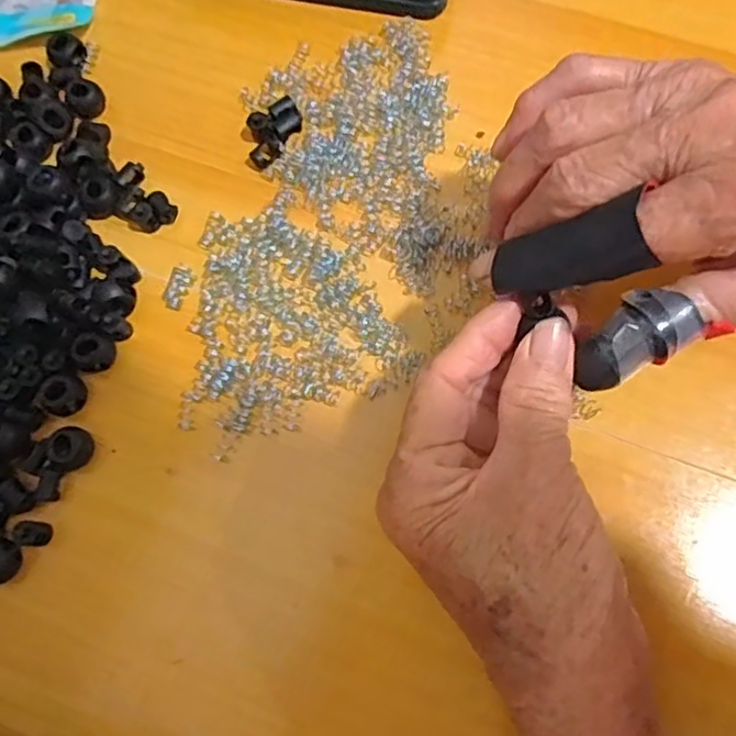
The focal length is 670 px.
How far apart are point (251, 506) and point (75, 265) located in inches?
5.17

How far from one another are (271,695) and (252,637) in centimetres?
2.2

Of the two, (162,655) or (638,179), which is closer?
(638,179)

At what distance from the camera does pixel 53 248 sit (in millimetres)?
303

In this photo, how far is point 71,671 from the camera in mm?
271

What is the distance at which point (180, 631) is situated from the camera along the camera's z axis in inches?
10.59

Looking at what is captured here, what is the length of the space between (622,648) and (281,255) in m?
0.210

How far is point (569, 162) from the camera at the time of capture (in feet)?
0.648

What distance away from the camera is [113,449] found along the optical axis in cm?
29.3

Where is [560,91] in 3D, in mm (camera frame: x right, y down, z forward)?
(64, -91, 214)

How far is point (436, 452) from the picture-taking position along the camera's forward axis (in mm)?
212

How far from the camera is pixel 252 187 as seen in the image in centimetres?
31.9

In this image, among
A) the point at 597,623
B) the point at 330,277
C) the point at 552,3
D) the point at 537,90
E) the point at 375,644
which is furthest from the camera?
the point at 552,3

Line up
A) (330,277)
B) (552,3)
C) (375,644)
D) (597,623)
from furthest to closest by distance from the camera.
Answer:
1. (552,3)
2. (330,277)
3. (375,644)
4. (597,623)

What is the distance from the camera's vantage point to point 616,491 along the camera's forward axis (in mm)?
261

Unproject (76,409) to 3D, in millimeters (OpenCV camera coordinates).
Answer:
(-123, 17, 296)

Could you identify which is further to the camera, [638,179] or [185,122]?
[185,122]

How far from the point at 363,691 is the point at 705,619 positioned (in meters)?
0.133

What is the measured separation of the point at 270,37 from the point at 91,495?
236 mm

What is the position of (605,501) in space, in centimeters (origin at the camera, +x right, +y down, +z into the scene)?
(9.6, 5.4, 26.1)

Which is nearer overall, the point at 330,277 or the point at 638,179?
the point at 638,179

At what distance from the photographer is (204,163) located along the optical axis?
32.7 cm

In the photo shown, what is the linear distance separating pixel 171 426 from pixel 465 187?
16.8 cm
